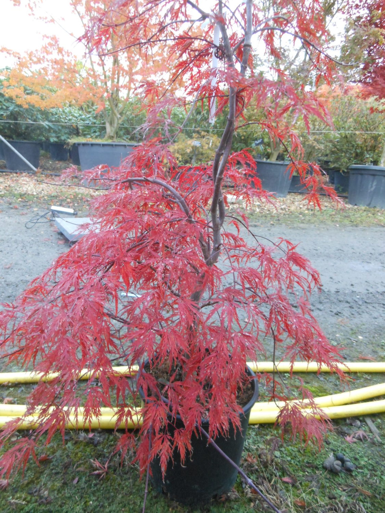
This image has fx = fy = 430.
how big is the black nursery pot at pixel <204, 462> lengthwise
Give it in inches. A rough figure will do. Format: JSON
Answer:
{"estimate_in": 14}
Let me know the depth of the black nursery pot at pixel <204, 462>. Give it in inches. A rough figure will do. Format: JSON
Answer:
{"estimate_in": 41}
